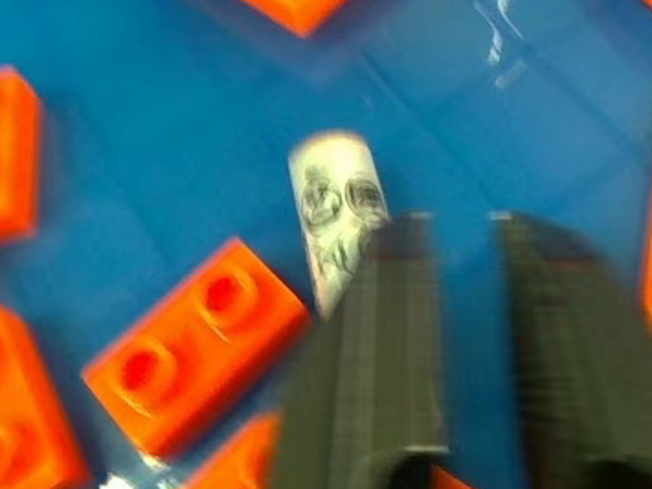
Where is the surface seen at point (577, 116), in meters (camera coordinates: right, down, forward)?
(0.047, -0.024, 0.133)

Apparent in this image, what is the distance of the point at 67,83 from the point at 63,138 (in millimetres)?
14

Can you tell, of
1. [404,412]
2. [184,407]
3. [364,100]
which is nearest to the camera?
[404,412]

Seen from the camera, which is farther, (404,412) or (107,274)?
(107,274)

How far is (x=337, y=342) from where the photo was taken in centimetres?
7.3

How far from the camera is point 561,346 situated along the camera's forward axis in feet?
0.227

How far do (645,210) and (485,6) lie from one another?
0.055 m

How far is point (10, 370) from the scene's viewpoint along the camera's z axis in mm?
115

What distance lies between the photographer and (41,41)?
15.8 cm

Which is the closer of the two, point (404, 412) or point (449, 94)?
point (404, 412)

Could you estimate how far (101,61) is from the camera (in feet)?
0.503

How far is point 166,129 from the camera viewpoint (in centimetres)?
14.4

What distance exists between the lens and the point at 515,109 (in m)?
0.136

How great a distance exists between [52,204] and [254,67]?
0.158 ft

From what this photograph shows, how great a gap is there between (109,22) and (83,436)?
3.47 inches

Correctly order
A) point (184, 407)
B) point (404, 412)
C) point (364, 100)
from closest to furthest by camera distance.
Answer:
point (404, 412) → point (184, 407) → point (364, 100)

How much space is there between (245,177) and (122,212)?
0.079 feet

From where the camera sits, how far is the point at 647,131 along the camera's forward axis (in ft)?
0.424

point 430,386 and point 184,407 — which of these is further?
point 184,407

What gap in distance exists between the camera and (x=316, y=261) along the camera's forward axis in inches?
4.73

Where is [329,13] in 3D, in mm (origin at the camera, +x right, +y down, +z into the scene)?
(1, -49, 150)

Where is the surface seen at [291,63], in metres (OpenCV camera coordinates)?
(-0.007, -0.037, 0.147)

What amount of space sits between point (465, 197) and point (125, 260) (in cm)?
6.3
